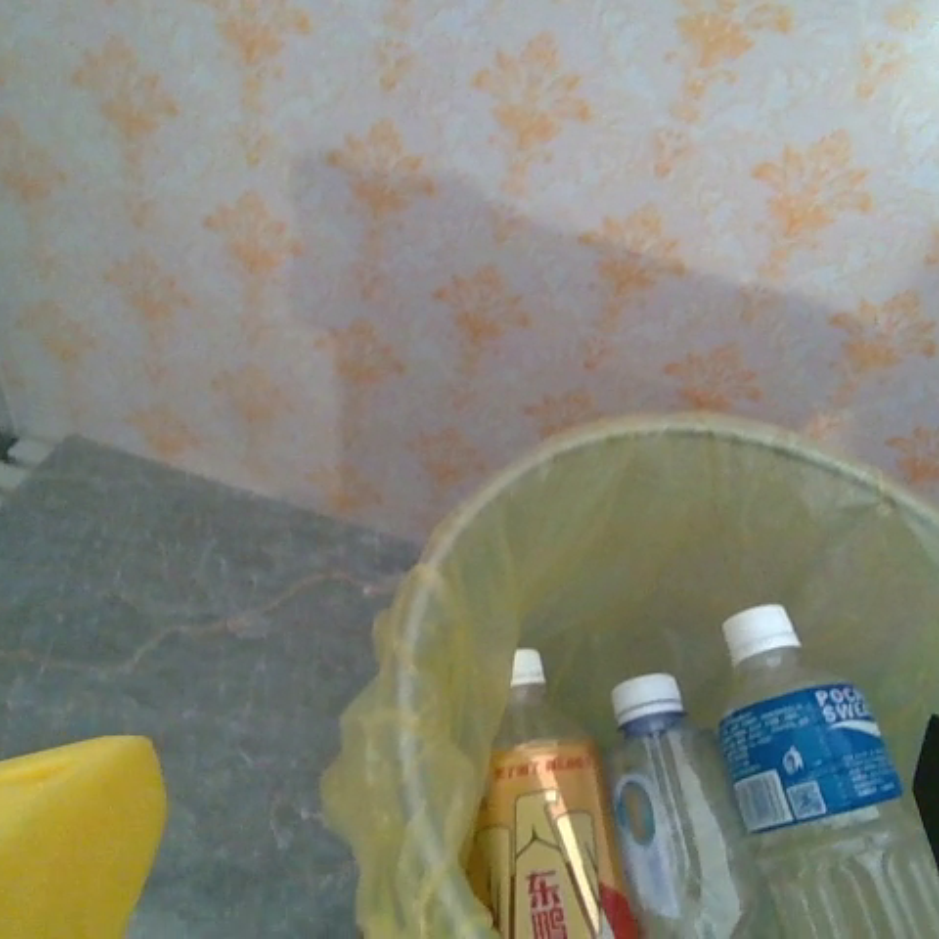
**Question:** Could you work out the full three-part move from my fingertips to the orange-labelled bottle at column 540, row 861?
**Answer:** right: 2 millimetres, down: 202 millimetres, forward: 139 millimetres

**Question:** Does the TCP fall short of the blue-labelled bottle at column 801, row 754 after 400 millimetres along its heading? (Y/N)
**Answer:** N

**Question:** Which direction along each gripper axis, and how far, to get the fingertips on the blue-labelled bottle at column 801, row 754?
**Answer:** right: 104 millimetres, down: 157 millimetres, forward: 153 millimetres

